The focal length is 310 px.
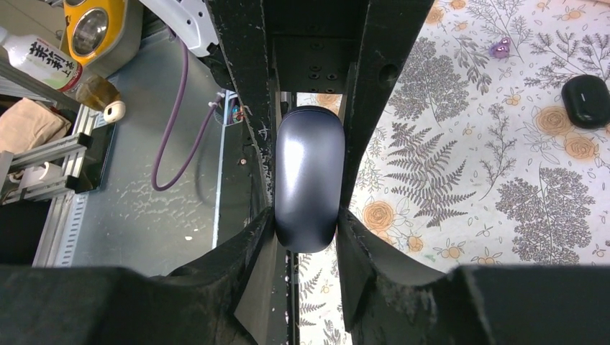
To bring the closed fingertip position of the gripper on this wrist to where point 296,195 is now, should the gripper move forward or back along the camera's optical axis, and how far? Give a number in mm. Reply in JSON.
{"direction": "back", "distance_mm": 30}

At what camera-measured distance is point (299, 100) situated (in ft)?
1.715

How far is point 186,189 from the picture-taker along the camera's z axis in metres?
0.547

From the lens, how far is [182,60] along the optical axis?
2.265 ft

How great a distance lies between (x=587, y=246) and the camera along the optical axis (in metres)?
0.315

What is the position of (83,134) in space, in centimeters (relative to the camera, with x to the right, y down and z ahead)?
(-51.5, -9.5, 70.5)

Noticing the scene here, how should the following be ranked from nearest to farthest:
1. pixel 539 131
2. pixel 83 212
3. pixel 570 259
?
pixel 570 259, pixel 539 131, pixel 83 212

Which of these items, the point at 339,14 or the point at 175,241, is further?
the point at 175,241

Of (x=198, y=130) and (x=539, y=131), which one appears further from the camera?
(x=198, y=130)

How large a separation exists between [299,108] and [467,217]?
31.8 centimetres

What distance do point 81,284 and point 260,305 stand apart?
0.247 feet

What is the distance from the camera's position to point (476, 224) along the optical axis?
0.360 metres

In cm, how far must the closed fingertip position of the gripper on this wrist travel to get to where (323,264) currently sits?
28.1

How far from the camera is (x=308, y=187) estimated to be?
0.119 m

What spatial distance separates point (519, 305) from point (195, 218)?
0.531 meters

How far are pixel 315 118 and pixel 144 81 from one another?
0.734 m

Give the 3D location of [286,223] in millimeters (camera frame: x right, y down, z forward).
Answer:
(-8, 19, 123)

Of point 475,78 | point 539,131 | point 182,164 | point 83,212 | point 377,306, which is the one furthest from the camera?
point 83,212

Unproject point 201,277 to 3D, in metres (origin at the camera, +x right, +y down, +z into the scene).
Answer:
(-0.023, 0.022, 0.066)

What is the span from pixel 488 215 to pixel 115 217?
62.6 centimetres

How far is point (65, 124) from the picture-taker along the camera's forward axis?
1.149 metres

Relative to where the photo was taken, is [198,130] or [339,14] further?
[198,130]

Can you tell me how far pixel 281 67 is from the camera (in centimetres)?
16.1

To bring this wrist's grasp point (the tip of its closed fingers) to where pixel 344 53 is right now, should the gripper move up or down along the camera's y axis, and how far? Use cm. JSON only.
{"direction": "up", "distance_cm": 7.7}

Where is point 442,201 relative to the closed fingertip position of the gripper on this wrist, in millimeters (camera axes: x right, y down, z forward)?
(166, 13, 233)

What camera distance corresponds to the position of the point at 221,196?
0.511m

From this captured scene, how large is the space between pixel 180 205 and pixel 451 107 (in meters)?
0.456
